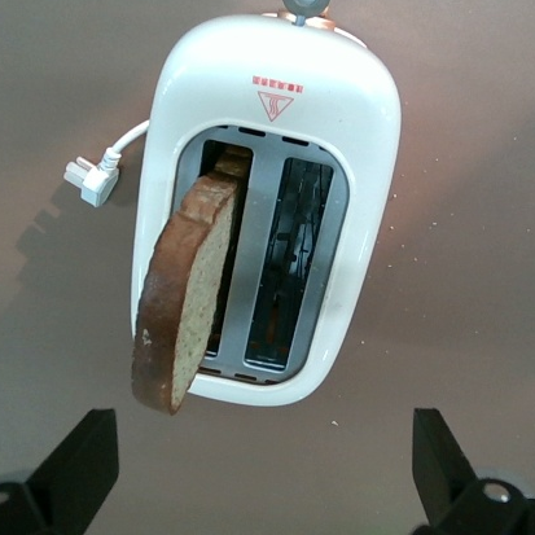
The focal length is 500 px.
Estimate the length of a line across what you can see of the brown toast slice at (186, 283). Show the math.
Actual size ≈ 13.8 cm
Edge pixels: (153, 407), (222, 155)
Size in pixels = √((222 - 153)² + (407 - 155)²) = 261 px
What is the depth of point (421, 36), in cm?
37.6
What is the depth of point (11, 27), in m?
0.383
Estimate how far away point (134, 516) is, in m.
0.575
